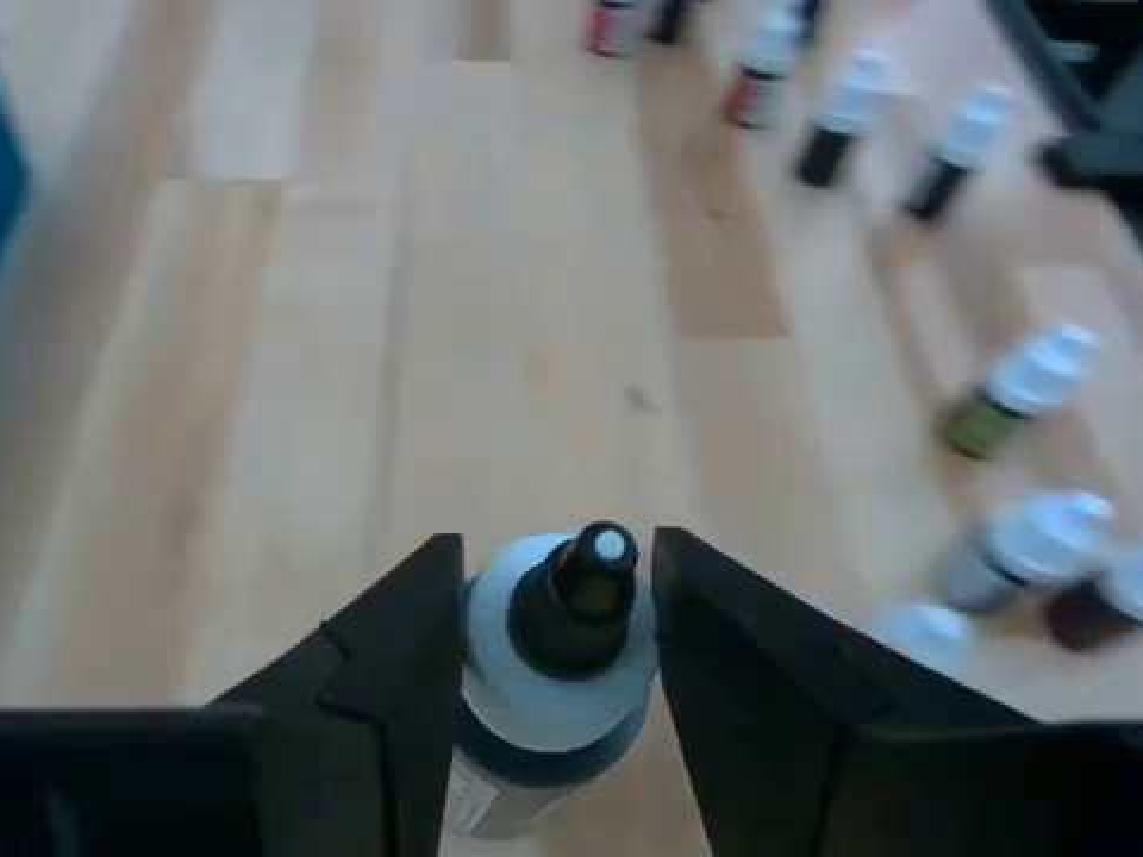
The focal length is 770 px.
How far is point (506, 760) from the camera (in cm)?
10.6
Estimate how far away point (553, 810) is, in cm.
16.8
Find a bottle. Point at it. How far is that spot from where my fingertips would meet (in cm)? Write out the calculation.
Where the fingertips would meet: at (567, 570), depth ≈ 11.0 cm
Bottle: at (1039, 372), depth ≈ 19.7 cm
Ahead = object depth − fingertip depth = 19.7 − 11.0 = 8.7 cm
Right of the fingertips ≈ 13.0 cm
Down from the fingertips ≈ -3.5 cm
Straight-line distance = √(ahead² + right² + down²) = √(8.7² + 13.0² + (-3.5)²) = 16.0 cm
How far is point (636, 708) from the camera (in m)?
0.106
